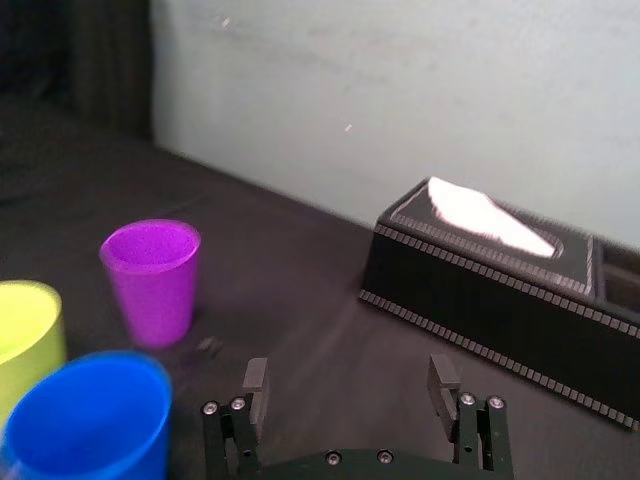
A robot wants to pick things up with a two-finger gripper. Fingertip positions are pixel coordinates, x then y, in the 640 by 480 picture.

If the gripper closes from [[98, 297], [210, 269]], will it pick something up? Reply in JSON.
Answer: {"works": true}

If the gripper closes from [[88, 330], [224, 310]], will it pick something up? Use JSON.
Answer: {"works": false, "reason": "slips"}

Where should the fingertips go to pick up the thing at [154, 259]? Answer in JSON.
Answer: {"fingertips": [[92, 284], [212, 270]]}

